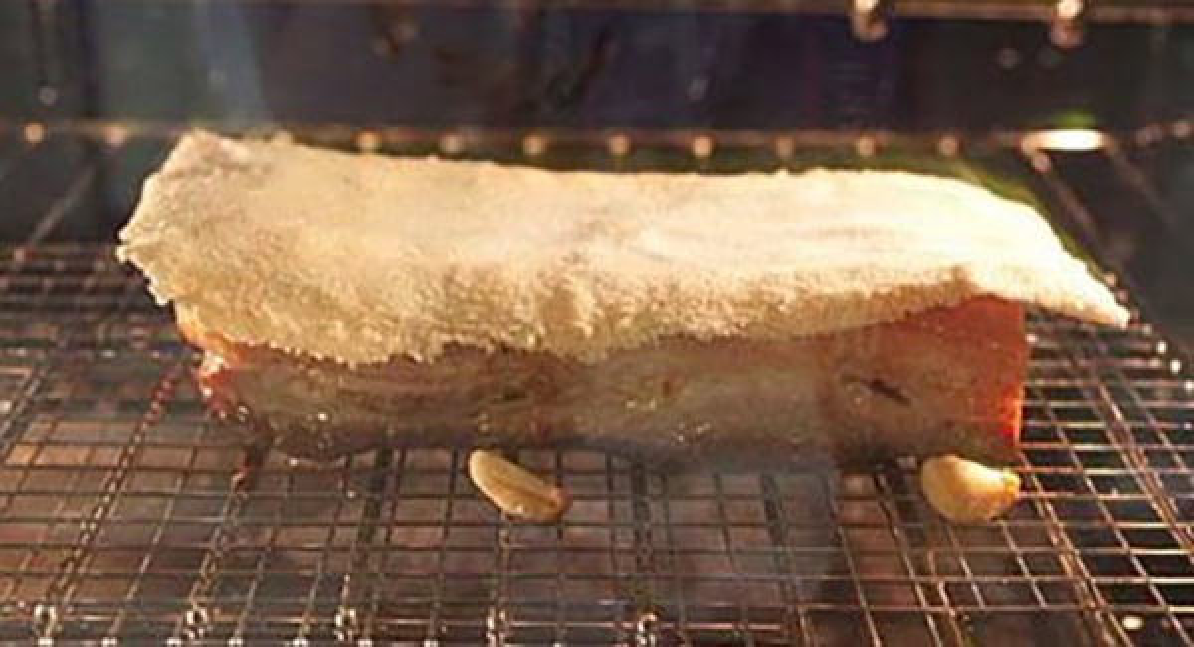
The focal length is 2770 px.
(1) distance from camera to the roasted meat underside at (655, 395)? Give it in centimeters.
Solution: 66.4 centimeters
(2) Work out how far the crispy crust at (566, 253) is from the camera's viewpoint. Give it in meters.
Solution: 0.670 meters
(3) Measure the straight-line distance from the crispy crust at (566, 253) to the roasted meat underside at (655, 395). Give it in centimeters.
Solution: 4.1 centimeters
